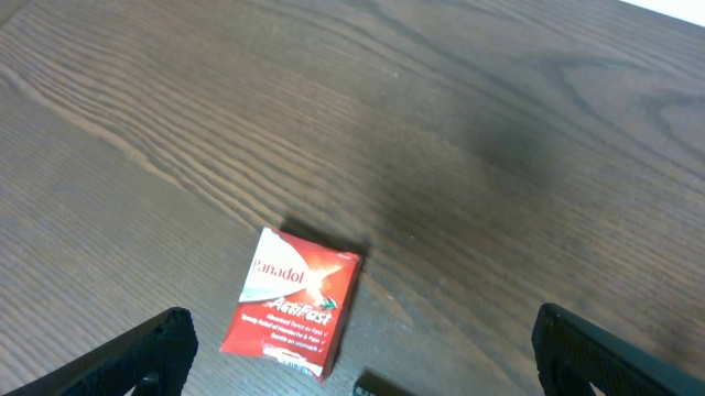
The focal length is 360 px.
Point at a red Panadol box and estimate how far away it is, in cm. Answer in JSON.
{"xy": [288, 323], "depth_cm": 22.7}
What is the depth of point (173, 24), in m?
0.36
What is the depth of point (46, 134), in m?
0.33
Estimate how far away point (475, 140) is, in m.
0.30
